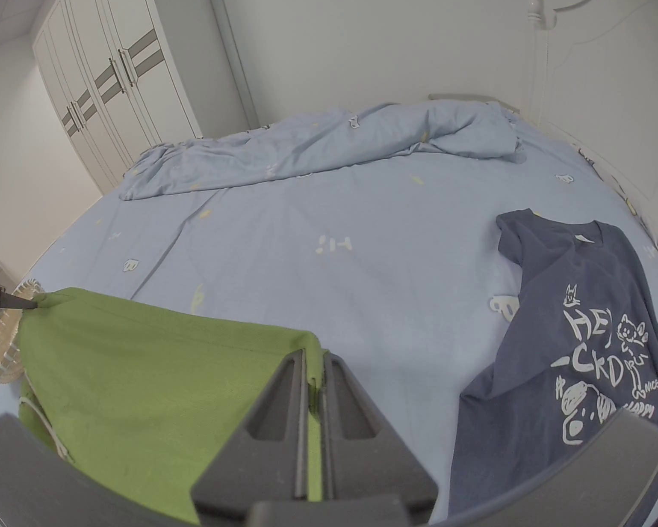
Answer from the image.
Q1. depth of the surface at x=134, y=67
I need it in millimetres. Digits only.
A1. 613

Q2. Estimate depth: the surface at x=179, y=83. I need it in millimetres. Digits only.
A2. 713

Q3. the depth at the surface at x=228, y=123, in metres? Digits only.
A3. 1.102

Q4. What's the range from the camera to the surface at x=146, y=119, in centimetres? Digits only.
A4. 85.8

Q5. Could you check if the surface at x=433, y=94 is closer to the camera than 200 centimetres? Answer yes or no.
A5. Yes.

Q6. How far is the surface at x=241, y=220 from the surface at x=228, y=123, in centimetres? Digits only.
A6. 115.1

